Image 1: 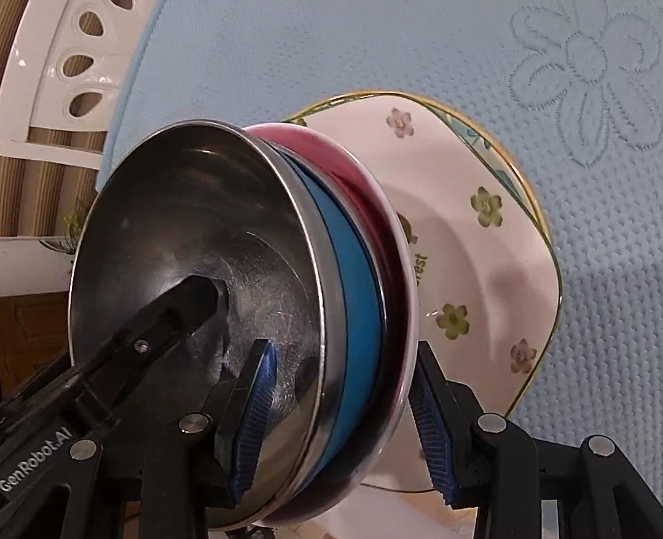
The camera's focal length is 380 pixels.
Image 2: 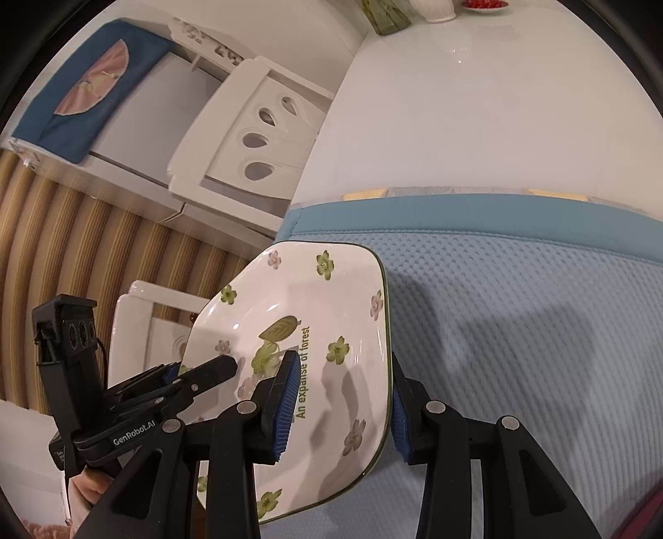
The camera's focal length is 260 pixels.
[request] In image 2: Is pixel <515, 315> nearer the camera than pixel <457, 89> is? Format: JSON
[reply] {"result": true}
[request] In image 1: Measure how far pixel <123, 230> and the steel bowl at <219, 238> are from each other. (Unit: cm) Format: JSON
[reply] {"result_cm": 4.1}
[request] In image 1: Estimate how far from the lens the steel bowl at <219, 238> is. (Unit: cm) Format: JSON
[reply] {"result_cm": 14.1}
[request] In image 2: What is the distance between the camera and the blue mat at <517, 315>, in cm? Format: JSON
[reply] {"result_cm": 12.5}
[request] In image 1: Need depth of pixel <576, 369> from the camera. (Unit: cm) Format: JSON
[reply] {"result_cm": 12.5}
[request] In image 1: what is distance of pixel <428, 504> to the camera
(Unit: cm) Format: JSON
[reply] {"result_cm": 18.0}
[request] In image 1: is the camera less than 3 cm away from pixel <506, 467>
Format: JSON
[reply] {"result": false}
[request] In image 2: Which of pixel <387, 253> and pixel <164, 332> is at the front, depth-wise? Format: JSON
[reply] {"result": "pixel <387, 253>"}
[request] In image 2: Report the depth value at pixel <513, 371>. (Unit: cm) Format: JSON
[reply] {"result_cm": 11.8}
